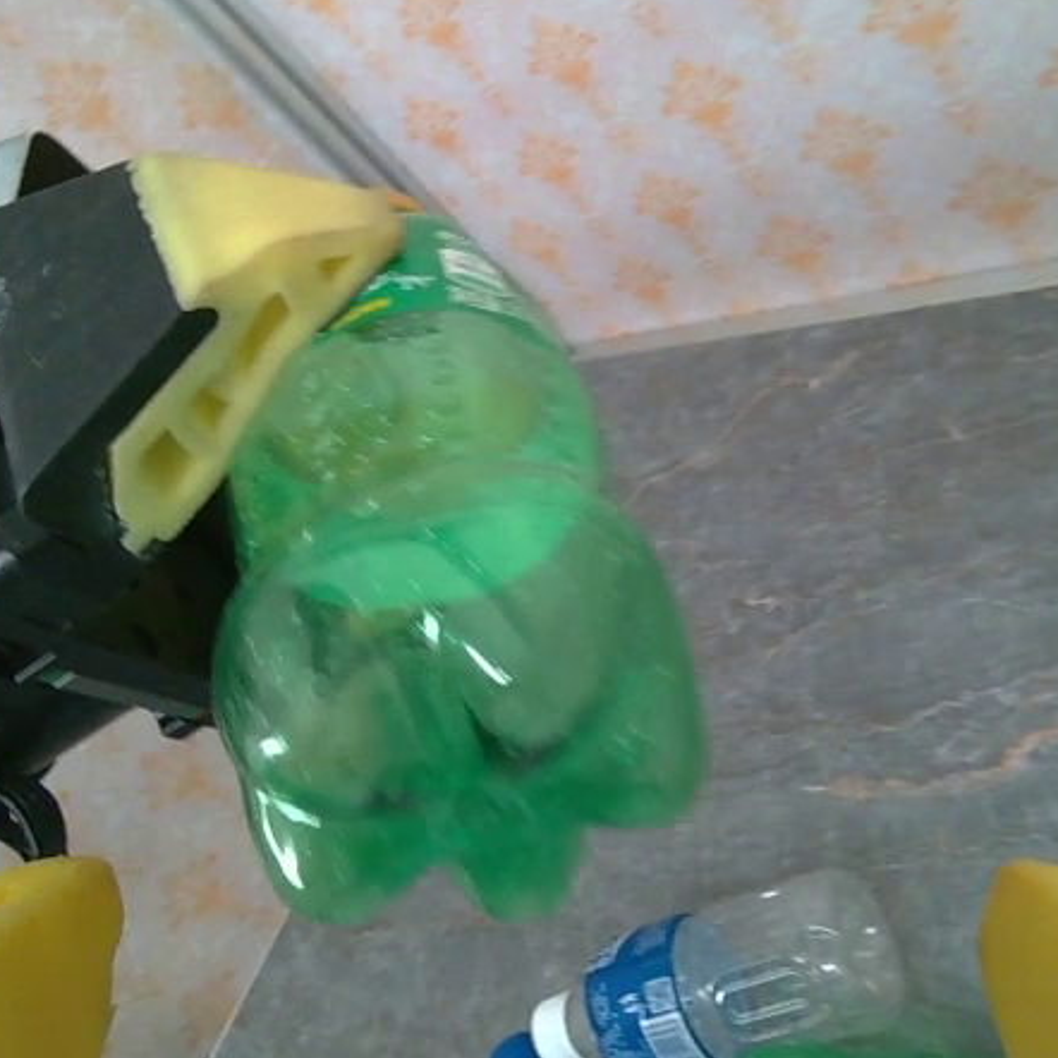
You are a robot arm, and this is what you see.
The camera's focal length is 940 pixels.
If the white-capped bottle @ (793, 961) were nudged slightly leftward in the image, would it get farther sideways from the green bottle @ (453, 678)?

No

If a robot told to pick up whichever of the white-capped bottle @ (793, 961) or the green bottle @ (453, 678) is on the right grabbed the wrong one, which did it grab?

The green bottle

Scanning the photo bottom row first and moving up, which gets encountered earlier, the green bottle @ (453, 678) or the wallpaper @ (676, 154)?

The green bottle

